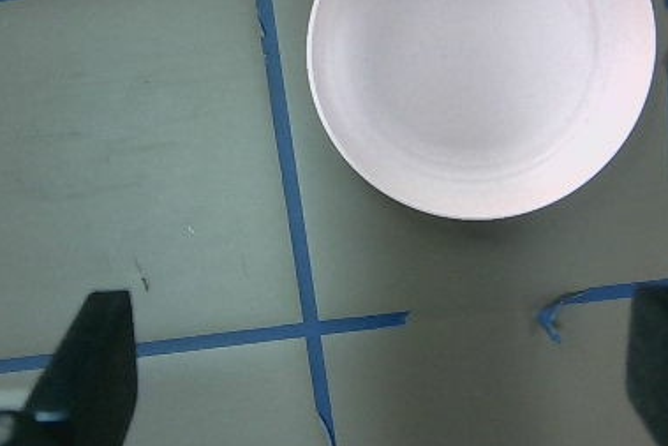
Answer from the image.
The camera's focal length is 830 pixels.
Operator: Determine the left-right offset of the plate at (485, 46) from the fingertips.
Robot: Right: 78mm.
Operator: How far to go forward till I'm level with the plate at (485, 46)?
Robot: Around 339mm.
